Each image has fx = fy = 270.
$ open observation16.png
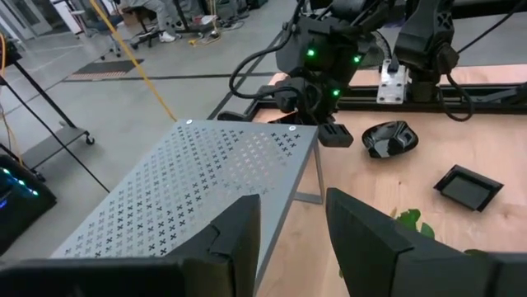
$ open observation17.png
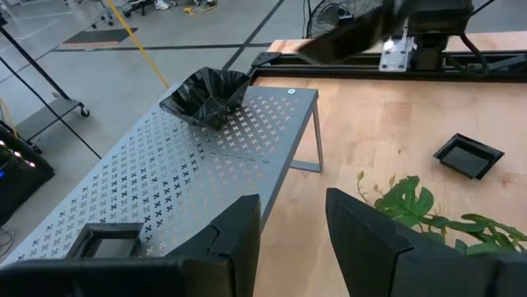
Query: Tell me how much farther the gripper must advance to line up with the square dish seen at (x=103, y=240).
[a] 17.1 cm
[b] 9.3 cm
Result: [b] 9.3 cm
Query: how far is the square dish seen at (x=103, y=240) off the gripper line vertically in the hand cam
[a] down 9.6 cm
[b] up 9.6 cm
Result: [a] down 9.6 cm
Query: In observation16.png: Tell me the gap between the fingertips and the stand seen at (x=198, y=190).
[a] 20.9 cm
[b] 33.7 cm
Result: [a] 20.9 cm
